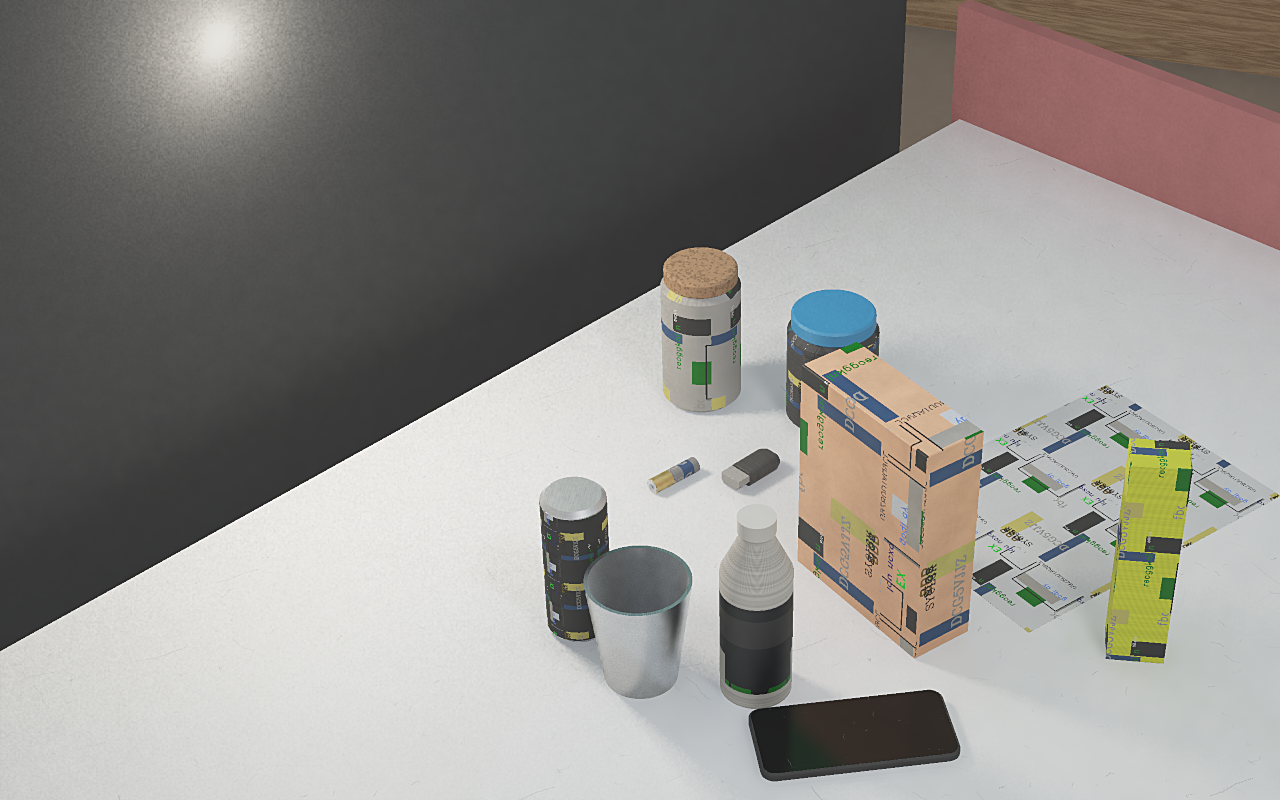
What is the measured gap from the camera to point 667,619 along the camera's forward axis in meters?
1.66

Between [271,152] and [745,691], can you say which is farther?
[271,152]

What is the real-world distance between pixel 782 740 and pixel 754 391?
0.47m

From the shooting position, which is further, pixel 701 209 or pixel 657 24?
pixel 701 209

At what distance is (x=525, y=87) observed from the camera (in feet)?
6.87

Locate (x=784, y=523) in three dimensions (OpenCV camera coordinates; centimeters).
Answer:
(12.4, 10.6, 188.7)

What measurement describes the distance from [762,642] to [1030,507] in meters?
0.35

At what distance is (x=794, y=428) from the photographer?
1999mm

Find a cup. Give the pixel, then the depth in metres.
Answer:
(640, 638), 1.665 metres

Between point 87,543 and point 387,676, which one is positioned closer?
point 387,676

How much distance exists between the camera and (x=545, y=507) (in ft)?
5.58

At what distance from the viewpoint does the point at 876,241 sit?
2.26m

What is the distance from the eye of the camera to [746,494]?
1.92 meters

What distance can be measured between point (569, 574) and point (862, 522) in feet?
0.77

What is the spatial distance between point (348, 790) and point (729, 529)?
422mm

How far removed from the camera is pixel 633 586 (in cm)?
173.0

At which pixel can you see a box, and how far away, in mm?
[1147,549], 1667 mm

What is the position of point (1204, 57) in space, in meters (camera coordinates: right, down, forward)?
(1.148, -0.696, 4.457)

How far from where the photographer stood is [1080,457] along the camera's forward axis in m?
1.95
